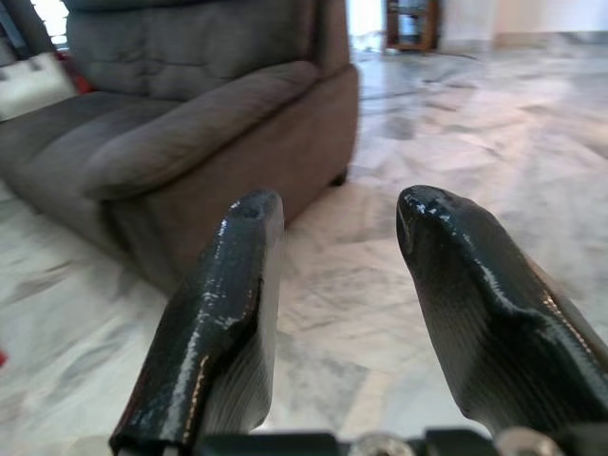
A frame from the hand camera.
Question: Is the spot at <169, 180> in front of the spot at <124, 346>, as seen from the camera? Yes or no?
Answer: Yes

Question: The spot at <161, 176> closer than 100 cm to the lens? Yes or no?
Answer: Yes

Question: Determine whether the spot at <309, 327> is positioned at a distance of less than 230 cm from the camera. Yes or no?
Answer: Yes

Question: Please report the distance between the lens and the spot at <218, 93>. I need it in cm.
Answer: 92.1 cm

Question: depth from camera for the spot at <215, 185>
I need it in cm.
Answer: 87.0 cm

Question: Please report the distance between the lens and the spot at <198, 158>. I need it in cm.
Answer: 82.6 cm

